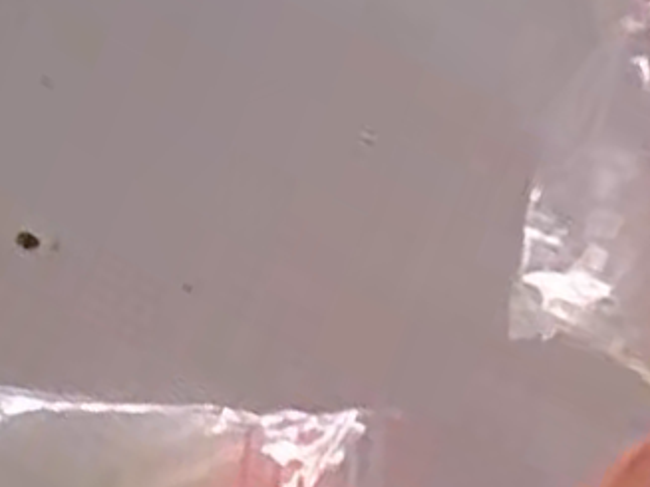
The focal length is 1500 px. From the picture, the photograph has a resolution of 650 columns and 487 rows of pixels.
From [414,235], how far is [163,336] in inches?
3.50

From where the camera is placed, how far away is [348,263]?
0.446m

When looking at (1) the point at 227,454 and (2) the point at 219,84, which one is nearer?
(1) the point at 227,454

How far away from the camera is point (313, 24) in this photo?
44.8 centimetres

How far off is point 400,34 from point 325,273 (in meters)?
0.079

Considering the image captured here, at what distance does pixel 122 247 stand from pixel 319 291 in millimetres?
64

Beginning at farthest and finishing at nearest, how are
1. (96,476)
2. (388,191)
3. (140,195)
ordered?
(388,191) → (140,195) → (96,476)

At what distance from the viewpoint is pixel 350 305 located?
44.4cm

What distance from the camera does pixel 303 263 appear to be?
43.9 cm

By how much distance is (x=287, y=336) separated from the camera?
17.04 inches

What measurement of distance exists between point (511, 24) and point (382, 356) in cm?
11.4

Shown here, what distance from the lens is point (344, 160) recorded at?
45.1 centimetres

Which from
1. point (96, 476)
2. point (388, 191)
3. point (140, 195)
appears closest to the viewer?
point (96, 476)

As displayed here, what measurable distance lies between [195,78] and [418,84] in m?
0.074

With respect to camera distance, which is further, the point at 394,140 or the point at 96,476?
the point at 394,140

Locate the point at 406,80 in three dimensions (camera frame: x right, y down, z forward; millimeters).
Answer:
(25, -50, 462)

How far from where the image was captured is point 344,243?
1.463 ft

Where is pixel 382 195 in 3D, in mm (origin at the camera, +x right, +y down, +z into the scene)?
(17, -14, 455)

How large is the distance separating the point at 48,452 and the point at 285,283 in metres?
0.129

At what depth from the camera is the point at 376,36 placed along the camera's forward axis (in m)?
0.458

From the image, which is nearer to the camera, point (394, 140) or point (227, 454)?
point (227, 454)

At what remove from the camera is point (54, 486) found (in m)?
0.319

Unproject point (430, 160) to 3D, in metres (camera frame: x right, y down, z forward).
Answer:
(0.032, -0.026, 0.463)
